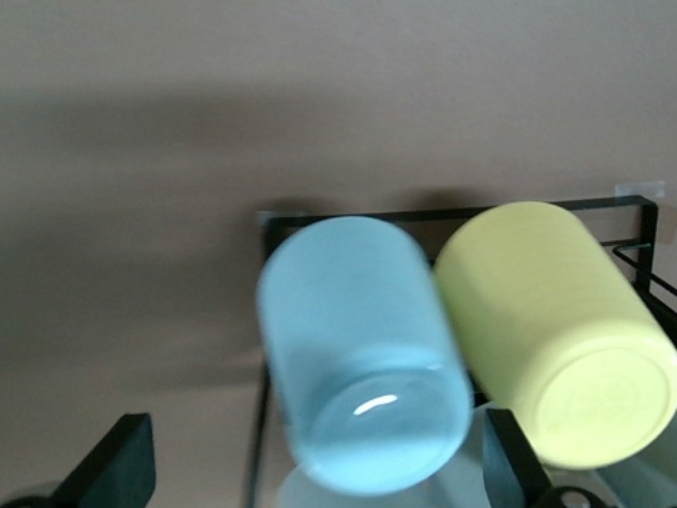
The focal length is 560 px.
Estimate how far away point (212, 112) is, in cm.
29.6
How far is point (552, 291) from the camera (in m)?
0.185
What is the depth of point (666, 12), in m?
0.303
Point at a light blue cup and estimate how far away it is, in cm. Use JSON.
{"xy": [360, 356], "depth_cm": 17.5}
